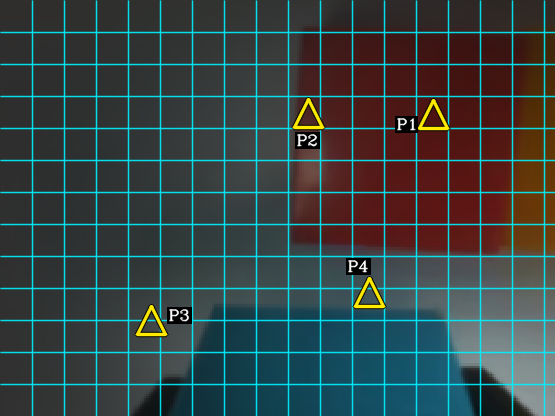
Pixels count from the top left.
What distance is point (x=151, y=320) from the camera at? 188 mm
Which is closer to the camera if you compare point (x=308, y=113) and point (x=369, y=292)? point (x=308, y=113)
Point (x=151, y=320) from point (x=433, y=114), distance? 97 mm
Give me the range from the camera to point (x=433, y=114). 130 mm
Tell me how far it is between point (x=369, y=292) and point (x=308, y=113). 63 mm
